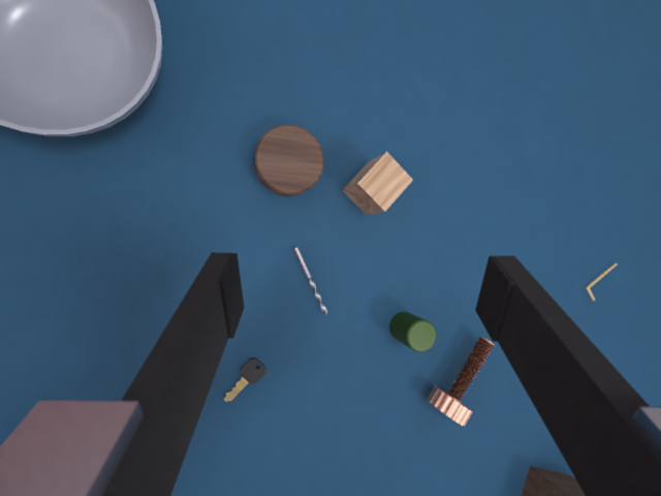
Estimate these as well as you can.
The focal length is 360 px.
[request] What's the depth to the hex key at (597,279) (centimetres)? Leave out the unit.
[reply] 39.5
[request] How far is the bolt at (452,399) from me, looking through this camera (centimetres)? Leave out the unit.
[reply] 31.7
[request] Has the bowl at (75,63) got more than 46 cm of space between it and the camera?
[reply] no
